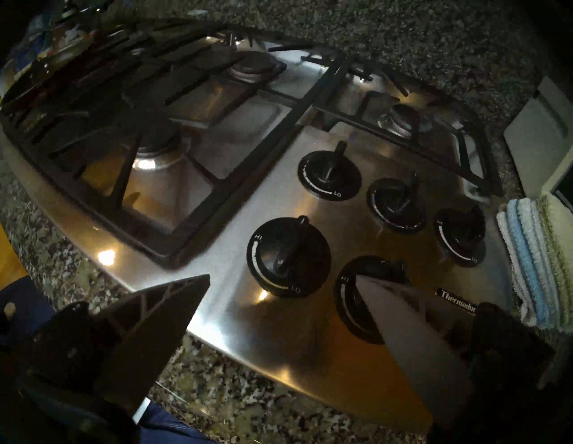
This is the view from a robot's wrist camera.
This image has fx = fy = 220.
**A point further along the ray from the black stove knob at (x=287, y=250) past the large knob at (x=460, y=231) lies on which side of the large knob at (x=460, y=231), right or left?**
right

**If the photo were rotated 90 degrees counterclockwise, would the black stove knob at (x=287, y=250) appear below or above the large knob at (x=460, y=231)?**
below

